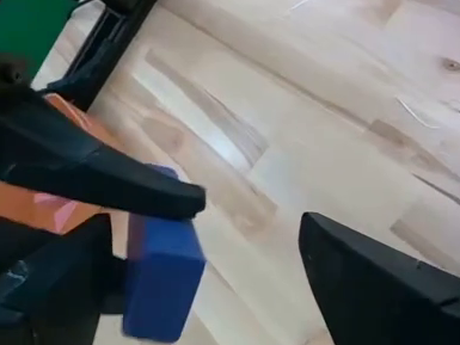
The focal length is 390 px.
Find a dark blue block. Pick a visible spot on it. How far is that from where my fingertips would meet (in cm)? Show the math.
Where the fingertips would meet: pixel (215, 233), depth: about 10.9 cm
Dark blue block: pixel (160, 271), depth: about 9.1 cm
Forward = object depth - fingertip depth = 9.1 - 10.9 = -1.8 cm
Right of the fingertips: about -1.5 cm
Down from the fingertips: about 0.6 cm
Distance = sqrt(forward^2 + right^2 + down^2) = sqrt((-1.8)^2 + (-1.5)^2 + 0.6^2) = 2.4 cm
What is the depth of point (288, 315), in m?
0.328
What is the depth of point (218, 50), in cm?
44.5
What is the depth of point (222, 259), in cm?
37.9
